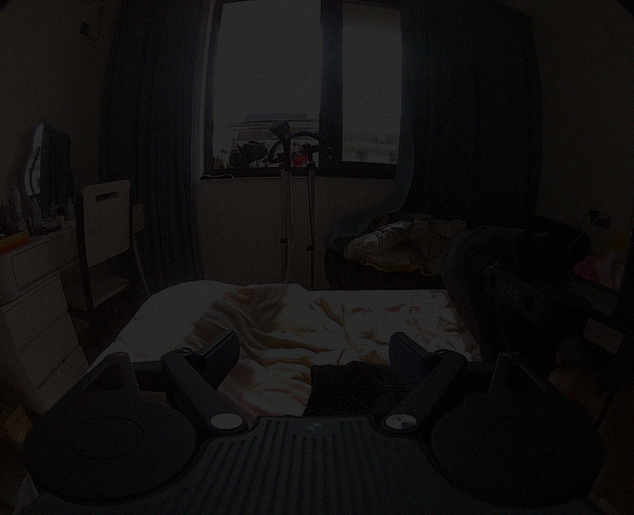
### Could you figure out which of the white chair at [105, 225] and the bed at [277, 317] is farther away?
The white chair.

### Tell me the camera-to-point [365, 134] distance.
Roughly 1.80 meters.

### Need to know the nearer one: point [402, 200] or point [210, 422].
Point [210, 422].

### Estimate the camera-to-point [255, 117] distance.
Roughly 1.79 meters.

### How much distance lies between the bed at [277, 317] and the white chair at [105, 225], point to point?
Roughly 0.99 meters.

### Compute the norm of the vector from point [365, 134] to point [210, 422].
Roughly 1.99 meters.

